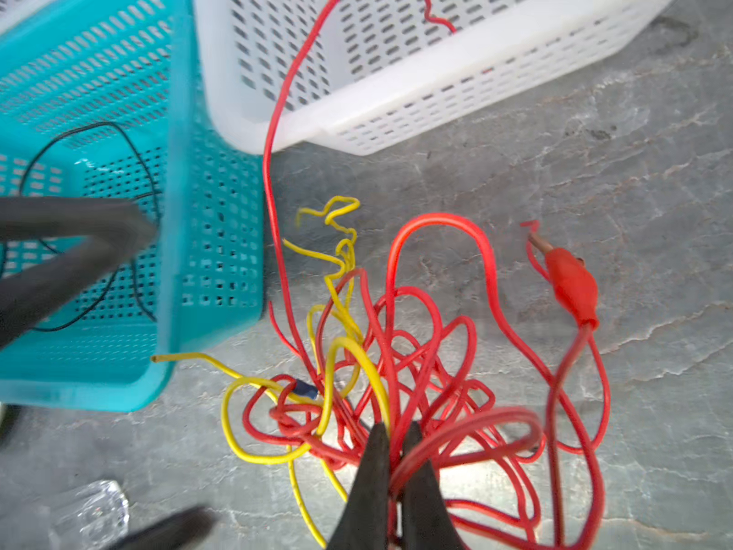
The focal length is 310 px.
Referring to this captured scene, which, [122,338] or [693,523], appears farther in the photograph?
[122,338]

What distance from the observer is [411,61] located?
119mm

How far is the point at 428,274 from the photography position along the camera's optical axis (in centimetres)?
21.6

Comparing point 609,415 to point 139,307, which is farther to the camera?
point 139,307

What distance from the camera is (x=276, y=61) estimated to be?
0.198m

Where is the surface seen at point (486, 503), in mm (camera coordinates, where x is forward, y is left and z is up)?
(191, -76, -133)

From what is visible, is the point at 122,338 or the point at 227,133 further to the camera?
the point at 122,338

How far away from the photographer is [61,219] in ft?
0.297

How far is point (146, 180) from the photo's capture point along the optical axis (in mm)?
345

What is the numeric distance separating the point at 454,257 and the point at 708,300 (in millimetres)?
139

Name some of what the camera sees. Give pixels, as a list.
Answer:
- red clip [571, 285]

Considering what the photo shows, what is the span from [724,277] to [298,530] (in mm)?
315

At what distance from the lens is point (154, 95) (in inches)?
11.78

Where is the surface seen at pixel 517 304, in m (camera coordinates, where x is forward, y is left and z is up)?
(0.191, -0.098, -0.018)

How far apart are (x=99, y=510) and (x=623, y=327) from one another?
451 millimetres

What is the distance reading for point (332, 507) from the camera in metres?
0.233

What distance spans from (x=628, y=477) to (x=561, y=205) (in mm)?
150

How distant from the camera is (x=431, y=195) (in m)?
0.219
